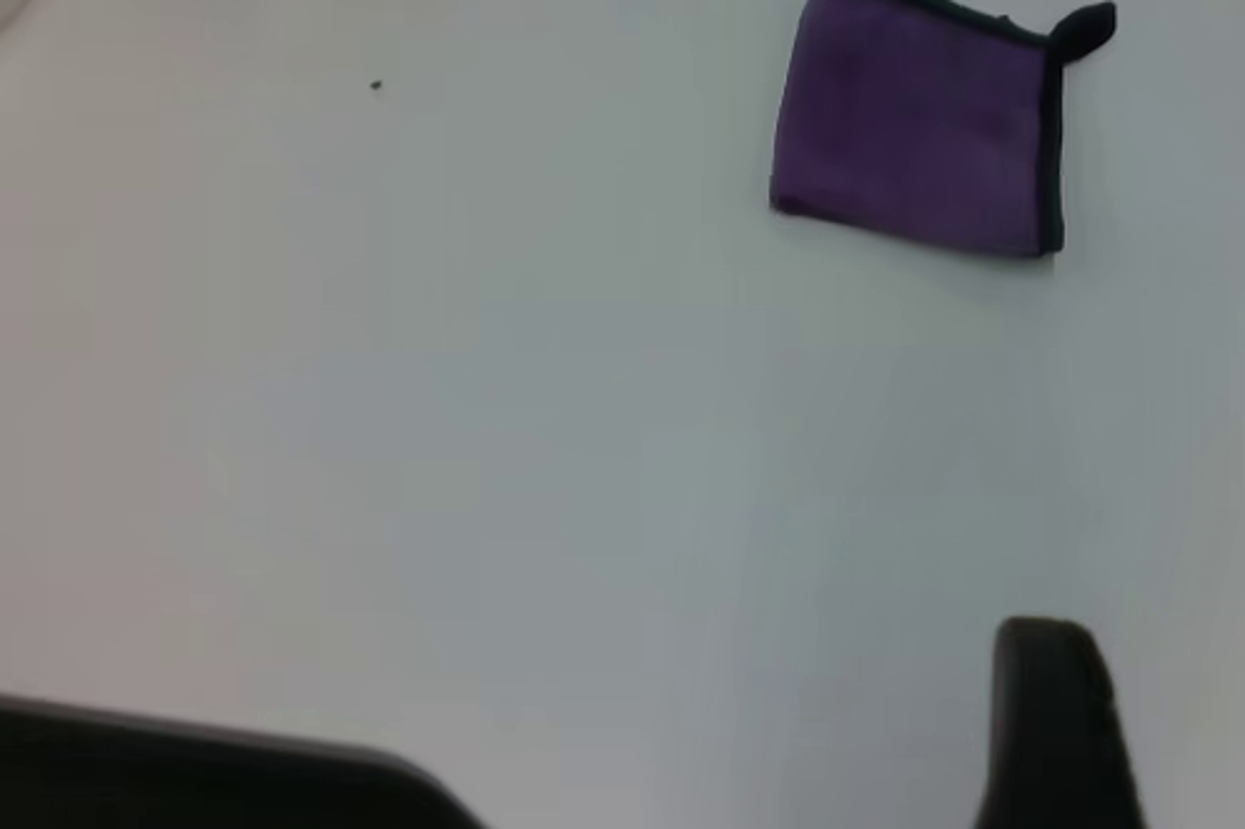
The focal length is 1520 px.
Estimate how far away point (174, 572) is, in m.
0.488
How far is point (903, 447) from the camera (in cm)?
53.4
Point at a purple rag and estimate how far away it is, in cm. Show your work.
Position in the image: (920, 113)
Endpoints: (790, 74), (1060, 132)
Size in the image = sqrt((1060 - 790)^2 + (132 - 74)^2) = 276 px
Physical size: about 10.7 cm
Depth = focal length * physical size / size in the image = 1520 * 10.7 / 276 = 58.9 cm
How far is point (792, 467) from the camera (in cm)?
52.6
